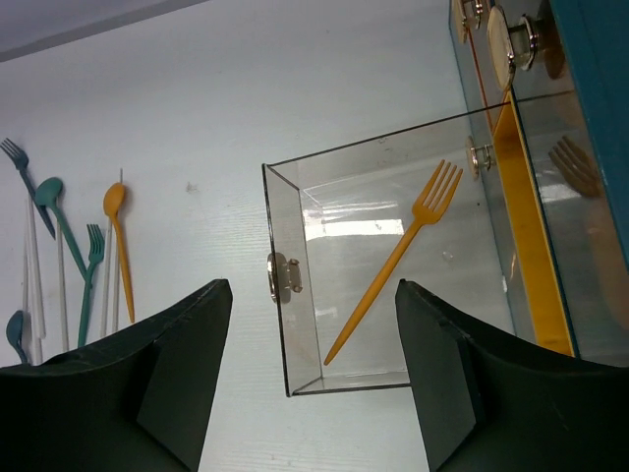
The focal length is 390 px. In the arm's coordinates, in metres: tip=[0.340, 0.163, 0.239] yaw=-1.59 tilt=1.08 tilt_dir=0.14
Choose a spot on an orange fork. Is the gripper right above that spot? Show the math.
Orange fork: pixel (394, 261)
Spot straight below the gripper: (384, 302)
Error right in the image ≈ 0.012 m
Error up in the image ≈ 0.039 m
Image right, in the arm's axes = (cos(yaw), sin(yaw)) = (cos(-1.59), sin(-1.59)) = (-0.019, -1.000)
Image up, in the arm's axes = (-sin(yaw), cos(yaw)) = (1.000, -0.019)
Move = error right × image right + error up × image up = 0.012 × (-0.019, -1.000) + 0.039 × (1.000, -0.019) = (0.039, -0.013) m
New position = tip + move = (0.340, 0.163) + (0.039, -0.013) = (0.379, 0.150) m
Length of the move = √(0.039² + (-0.013)²) = 0.041 m
Lined up (within 0.02 m)? 0.041 ≥ 0.02, so no
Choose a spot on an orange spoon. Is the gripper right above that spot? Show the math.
Orange spoon: pixel (114, 206)
Spot straight below the gripper: (384, 302)
Error right in the image ≈ -0.322 m
Error up in the image ≈ 0.118 m
Image right, in the arm's axes = (cos(yaw), sin(yaw)) = (cos(-1.59), sin(-1.59)) = (-0.019, -1.000)
Image up, in the arm's axes = (-sin(yaw), cos(yaw)) = (1.000, -0.019)
Move = error right × image right + error up × image up = -0.322 × (-0.019, -1.000) + 0.118 × (1.000, -0.019) = (0.124, 0.320) m
New position = tip + move = (0.340, 0.163) + (0.124, 0.320) = (0.464, 0.483) m
Length of the move = √(0.124² + 0.320²) = 0.343 m
Lined up (within 0.02 m)? 0.343 ≥ 0.02, so no
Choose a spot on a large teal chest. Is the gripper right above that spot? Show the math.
Large teal chest: pixel (590, 98)
Spot straight below the gripper: (384, 302)
Error right in the image ≈ 0.103 m
Error up in the image ≈ 0.065 m
Image right, in the arm's axes = (cos(yaw), sin(yaw)) = (cos(-1.59), sin(-1.59)) = (-0.019, -1.000)
Image up, in the arm's axes = (-sin(yaw), cos(yaw)) = (1.000, -0.019)
Move = error right × image right + error up × image up = 0.103 × (-0.019, -1.000) + 0.065 × (1.000, -0.019) = (0.063, -0.104) m
New position = tip + move = (0.340, 0.163) + (0.063, -0.104) = (0.403, 0.059) m
Length of the move = √(0.063² + (-0.104)²) = 0.122 m
Lined up (within 0.02 m)? 0.122 ≥ 0.02, so no
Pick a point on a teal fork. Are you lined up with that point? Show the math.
Teal fork: pixel (92, 247)
Spot straight below the gripper: (384, 302)
Error right in the image ≈ -0.359 m
Error up in the image ≈ 0.071 m
Image right, in the arm's axes = (cos(yaw), sin(yaw)) = (cos(-1.59), sin(-1.59)) = (-0.019, -1.000)
Image up, in the arm's axes = (-sin(yaw), cos(yaw)) = (1.000, -0.019)
Move = error right × image right + error up × image up = -0.359 × (-0.019, -1.000) + 0.071 × (1.000, -0.019) = (0.078, 0.358) m
New position = tip + move = (0.340, 0.163) + (0.078, 0.358) = (0.418, 0.521) m
Length of the move = √(0.078² + 0.358²) = 0.366 m
Lined up (within 0.02 m)? 0.366 ≥ 0.02, so no
